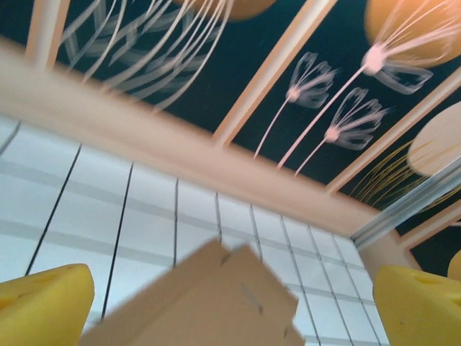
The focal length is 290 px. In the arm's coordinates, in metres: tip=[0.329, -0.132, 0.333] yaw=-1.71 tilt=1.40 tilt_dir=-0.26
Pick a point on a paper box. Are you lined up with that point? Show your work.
Paper box: pixel (209, 306)
Where the gripper would land if lowered vertically: below the picture
Gap right in the picture: about 0.180 m
Gap up in the picture: about 0.176 m
Picture right, in the arm's axes = (cos(yaw), sin(yaw)) = (cos(-1.71), sin(-1.71)) = (-0.139, -0.990)
Picture up, in the arm's axes = (-sin(yaw), cos(yaw)) = (0.990, -0.139)
Move = gap right * picture right + gap up * picture up = 0.180 * (-0.139, -0.990) + 0.176 * (0.990, -0.139) = (0.149, -0.203) m
Goal = tip + move = (0.329, -0.132) + (0.149, -0.203) = (0.478, -0.335) m
Distance to move = sqrt(0.149^2 + (-0.203)^2) = 0.252 m
Lined up (within 0.02 m)? 0.252 >= 0.02, so no
